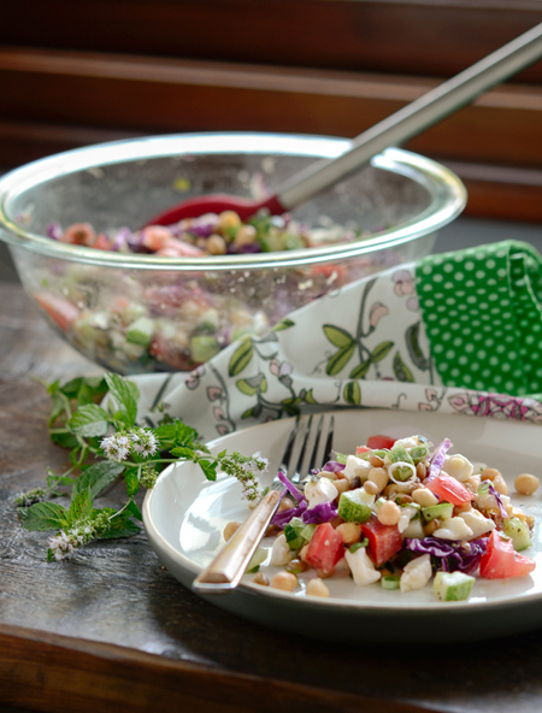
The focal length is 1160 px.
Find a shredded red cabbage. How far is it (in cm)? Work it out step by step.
Pixel: (451, 552)
Endpoints: (404, 544), (481, 557)
Size in pixels = sqrt((481 - 404)^2 + (557 - 544)^2) = 78 px
Physical size ≈ 3.5 cm
Distance from the camera = focal length * physical size / size in pixels = 1160 * 3.5 / 78 = 52.1 cm
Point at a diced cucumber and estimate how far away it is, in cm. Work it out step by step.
Pixel: (453, 585)
Endpoints: (432, 585), (471, 585)
Size in pixels = 471 - 432 = 39 px
Physical size ≈ 1.7 cm
Distance from the camera = focal length * physical size / size in pixels = 1160 * 1.7 / 39 = 50.6 cm
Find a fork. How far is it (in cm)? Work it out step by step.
Pixel: (266, 507)
Endpoints: (207, 593), (331, 416)
Size in pixels = sqrt((331 - 207)^2 + (593 - 416)^2) = 216 px
Physical size ≈ 9.5 cm
Distance from the camera = focal length * physical size / size in pixels = 1160 * 9.5 / 216 = 51.0 cm
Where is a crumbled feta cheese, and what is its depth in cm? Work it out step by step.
Pixel: (454, 530)
Endpoints: (435, 530), (471, 530)
Size in pixels = 471 - 435 = 36 px
Physical size ≈ 1.6 cm
Distance from the camera = focal length * physical size / size in pixels = 1160 * 1.6 / 36 = 51.6 cm
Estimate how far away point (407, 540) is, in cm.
52.5
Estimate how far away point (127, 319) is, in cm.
73.5
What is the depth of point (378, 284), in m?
0.71
